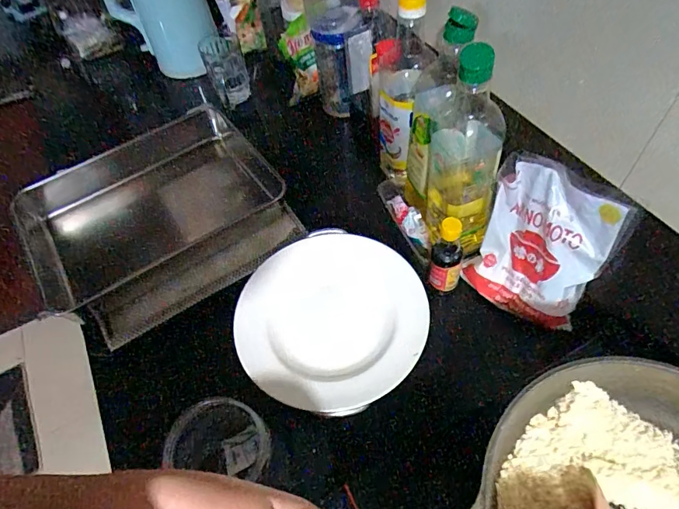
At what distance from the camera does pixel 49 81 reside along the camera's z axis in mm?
1375

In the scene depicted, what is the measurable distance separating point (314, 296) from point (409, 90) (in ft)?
1.107

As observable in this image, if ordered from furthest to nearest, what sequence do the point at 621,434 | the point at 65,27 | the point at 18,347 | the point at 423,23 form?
the point at 18,347
the point at 65,27
the point at 423,23
the point at 621,434

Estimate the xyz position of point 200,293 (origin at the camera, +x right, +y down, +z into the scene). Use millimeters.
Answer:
(-196, 56, 620)

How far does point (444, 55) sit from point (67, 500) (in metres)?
0.548

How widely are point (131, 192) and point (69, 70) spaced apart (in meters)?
0.813

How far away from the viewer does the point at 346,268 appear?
537mm

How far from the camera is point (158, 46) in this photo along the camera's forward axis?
1.028m

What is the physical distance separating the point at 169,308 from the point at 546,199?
1.686ft

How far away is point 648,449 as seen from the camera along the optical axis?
1.188 feet

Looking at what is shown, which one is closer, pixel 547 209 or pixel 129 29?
pixel 547 209

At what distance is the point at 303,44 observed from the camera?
81.0 cm

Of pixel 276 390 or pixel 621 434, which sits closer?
pixel 621 434

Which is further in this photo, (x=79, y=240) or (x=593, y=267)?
(x=79, y=240)

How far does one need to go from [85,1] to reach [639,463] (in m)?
1.375

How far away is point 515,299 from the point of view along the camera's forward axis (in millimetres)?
566

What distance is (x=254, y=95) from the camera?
0.931 metres

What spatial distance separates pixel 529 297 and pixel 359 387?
0.829 ft

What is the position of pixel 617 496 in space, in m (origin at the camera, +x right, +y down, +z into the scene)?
(0.222, 0.194, 0.351)

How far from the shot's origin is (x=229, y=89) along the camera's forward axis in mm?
945

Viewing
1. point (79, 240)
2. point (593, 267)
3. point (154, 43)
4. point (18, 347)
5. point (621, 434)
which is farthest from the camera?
point (18, 347)

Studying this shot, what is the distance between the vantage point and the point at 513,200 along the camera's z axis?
537 mm

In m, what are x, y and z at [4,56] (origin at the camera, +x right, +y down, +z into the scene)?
(-1.095, -0.648, 1.431)
